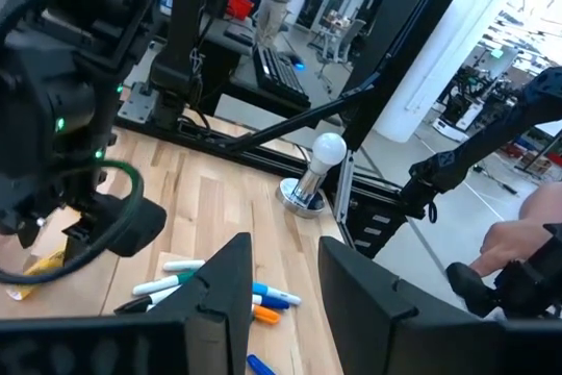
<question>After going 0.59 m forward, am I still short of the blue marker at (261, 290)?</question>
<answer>no</answer>
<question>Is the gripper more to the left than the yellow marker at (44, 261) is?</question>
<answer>no</answer>
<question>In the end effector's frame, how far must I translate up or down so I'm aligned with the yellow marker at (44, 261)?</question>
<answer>down by 12.7 cm</answer>
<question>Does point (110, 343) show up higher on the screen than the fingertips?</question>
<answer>no</answer>
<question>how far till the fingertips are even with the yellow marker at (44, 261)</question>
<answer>~19.5 cm</answer>
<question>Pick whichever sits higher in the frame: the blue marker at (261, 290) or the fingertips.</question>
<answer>the fingertips</answer>
